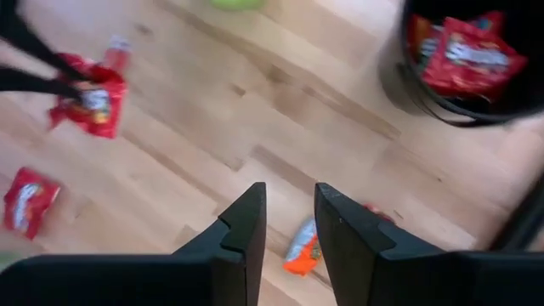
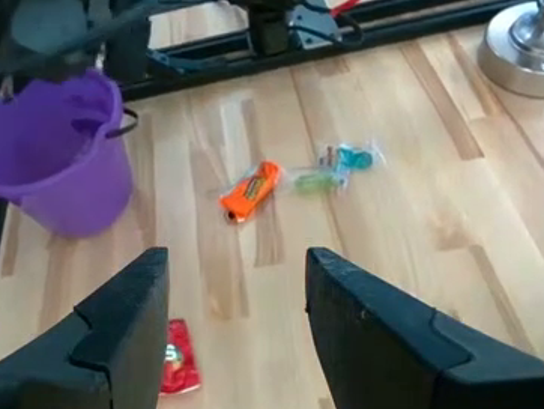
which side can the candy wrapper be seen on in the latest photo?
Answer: left
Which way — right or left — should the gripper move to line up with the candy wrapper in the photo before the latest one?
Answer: right
